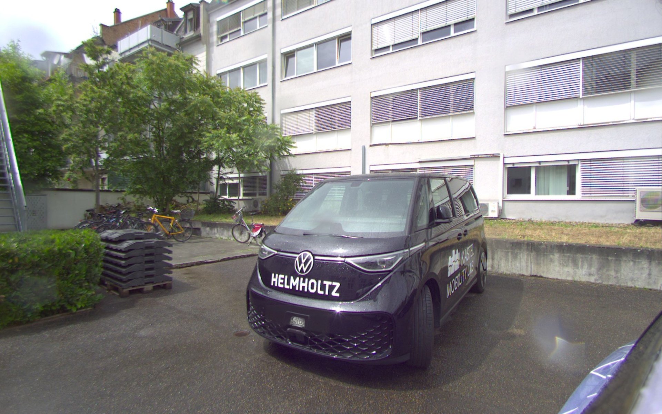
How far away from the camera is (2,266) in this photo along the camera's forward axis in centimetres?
397

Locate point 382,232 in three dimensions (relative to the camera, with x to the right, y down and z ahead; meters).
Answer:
(0.51, 0.26, 3.11)

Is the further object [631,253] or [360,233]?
[631,253]

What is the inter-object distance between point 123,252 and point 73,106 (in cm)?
853

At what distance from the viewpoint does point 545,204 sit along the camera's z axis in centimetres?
1126

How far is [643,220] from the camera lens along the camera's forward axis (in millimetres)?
9503

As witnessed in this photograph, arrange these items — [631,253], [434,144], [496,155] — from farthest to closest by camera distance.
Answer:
[434,144], [496,155], [631,253]

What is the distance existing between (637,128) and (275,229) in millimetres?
11593

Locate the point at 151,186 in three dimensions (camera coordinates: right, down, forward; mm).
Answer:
(-7493, -678, 14619)

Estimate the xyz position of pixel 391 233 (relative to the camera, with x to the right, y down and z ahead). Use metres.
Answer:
(0.61, 0.28, 3.21)

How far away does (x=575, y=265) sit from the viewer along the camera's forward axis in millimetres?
6344

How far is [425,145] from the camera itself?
44.2ft

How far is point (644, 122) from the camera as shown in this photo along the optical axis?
9.85m

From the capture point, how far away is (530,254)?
22.1ft

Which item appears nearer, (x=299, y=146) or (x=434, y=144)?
(x=434, y=144)

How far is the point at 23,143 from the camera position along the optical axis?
13.6 metres

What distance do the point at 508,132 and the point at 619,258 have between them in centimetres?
677

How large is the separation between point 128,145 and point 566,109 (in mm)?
14771

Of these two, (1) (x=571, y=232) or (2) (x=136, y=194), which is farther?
(2) (x=136, y=194)

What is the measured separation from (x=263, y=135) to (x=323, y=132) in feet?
11.5

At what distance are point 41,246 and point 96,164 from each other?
957 cm

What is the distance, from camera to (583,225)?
956 cm

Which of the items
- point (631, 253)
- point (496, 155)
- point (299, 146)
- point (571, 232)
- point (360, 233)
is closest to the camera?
point (360, 233)
